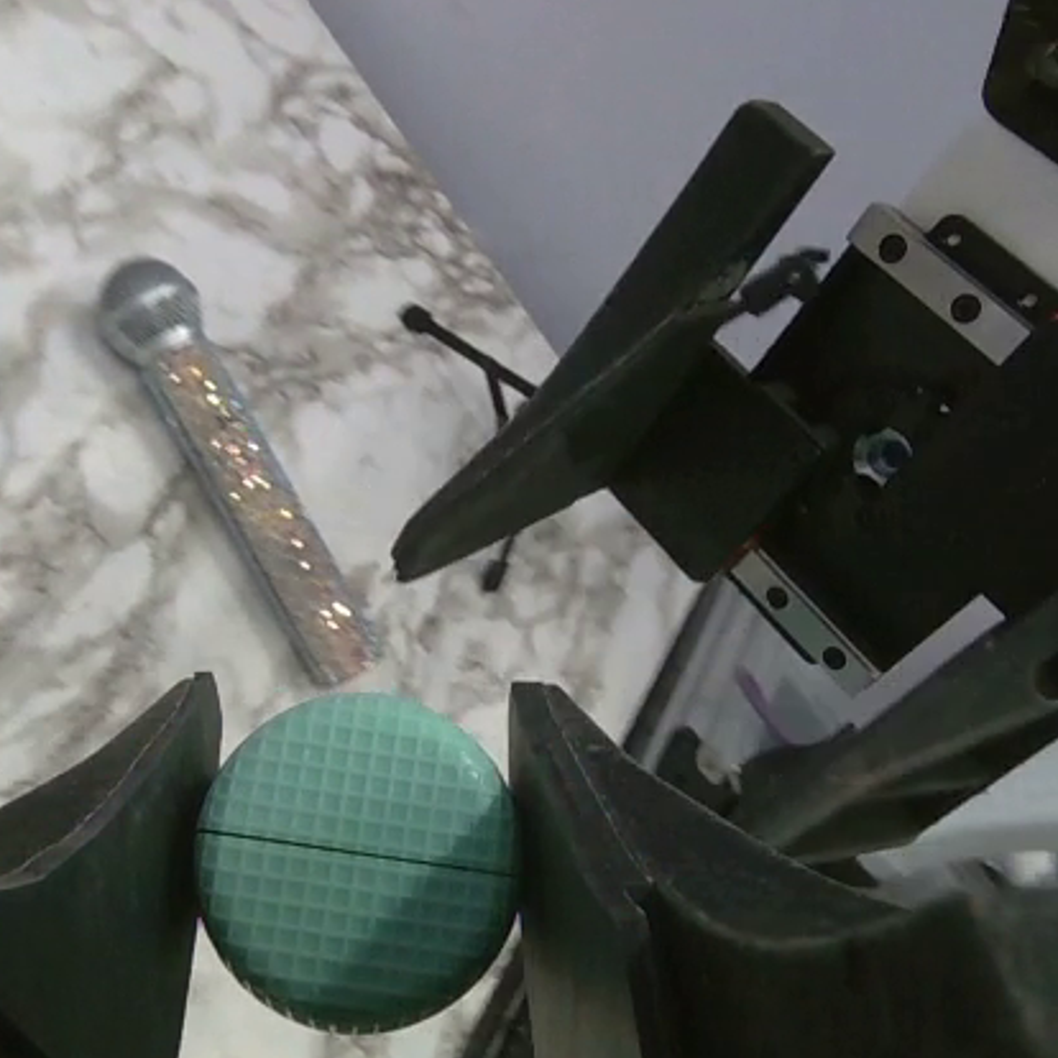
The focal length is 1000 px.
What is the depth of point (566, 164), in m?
0.746
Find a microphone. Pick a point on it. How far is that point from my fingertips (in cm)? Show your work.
Where the fingertips would meet: pixel (375, 708), depth ≈ 14.9 cm
Microphone: pixel (152, 328), depth ≈ 48.2 cm
Ahead = object depth − fingertip depth = 48.2 − 14.9 = 33.3 cm
Right of the fingertips ≈ -12.2 cm
Down from the fingertips ≈ -14.1 cm
Distance = √(ahead² + right² + down²) = √(33.3² + (-12.2)² + (-14.1)²) = 38.2 cm
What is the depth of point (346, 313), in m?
0.639
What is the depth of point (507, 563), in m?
0.647
